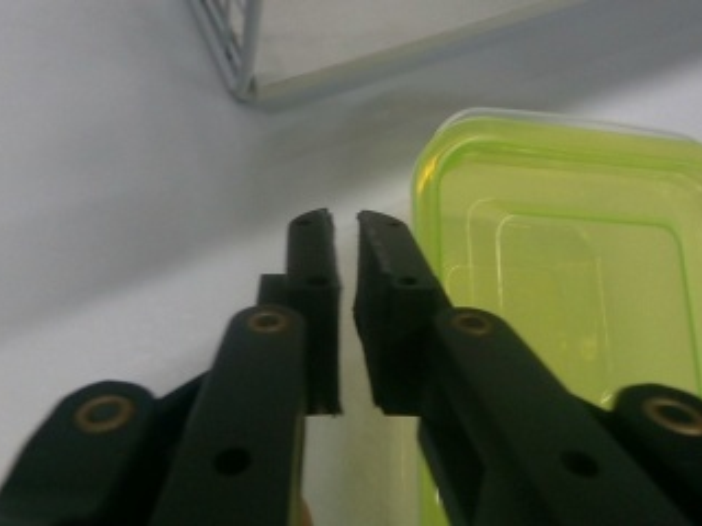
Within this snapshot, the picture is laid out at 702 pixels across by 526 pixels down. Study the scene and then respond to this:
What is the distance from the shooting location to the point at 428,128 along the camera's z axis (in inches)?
7.22

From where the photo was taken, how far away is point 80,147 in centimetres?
14.7

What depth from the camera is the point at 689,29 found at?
0.747ft

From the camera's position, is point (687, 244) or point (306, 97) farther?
point (687, 244)

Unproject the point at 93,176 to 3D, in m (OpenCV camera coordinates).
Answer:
(-0.083, -0.028, 0.147)

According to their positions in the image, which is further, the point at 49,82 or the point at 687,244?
the point at 687,244

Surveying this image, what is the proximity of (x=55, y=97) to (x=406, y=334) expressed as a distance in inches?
5.56

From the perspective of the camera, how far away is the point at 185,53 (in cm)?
16.3

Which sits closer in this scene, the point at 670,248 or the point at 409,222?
the point at 409,222

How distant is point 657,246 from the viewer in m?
0.197

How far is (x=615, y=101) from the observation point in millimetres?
209

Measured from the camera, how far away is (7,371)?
130mm

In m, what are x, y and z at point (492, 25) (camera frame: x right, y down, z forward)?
(0.054, -0.091, 0.187)

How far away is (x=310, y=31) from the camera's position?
0.160 metres

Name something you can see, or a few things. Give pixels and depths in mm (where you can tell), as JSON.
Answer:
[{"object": "green box", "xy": [602, 220], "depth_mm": 193}, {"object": "wire basket", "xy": [235, 53]}]

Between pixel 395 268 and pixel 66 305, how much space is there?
10.8 centimetres

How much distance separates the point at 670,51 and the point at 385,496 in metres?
0.224

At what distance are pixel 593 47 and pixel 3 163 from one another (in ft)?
0.762
